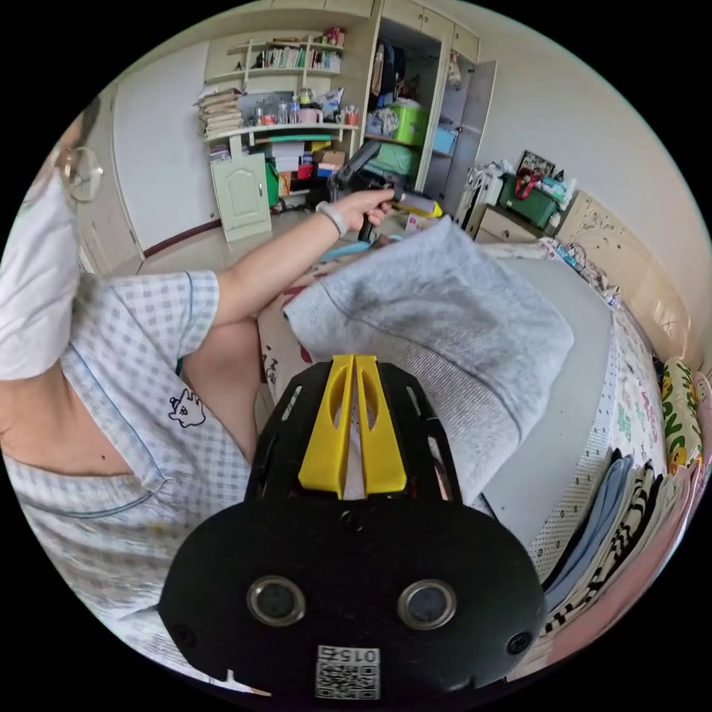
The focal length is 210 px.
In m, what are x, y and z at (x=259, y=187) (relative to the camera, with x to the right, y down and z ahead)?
(-0.843, -1.494, 1.315)

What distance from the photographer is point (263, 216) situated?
1557 mm

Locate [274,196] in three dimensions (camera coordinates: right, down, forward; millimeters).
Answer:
(-819, -1623, 1592)

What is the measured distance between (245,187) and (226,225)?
0.382 meters

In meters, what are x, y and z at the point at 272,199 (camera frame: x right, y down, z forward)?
(-0.841, -1.588, 1.606)

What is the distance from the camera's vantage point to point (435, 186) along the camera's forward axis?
213.0cm

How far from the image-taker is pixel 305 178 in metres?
1.684

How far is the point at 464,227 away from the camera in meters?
1.710

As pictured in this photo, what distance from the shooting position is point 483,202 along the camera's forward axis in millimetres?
1415

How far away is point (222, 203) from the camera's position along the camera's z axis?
49.35 inches

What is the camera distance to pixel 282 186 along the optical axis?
1572 mm

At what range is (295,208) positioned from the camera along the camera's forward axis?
2.011m

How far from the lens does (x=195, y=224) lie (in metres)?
1.635
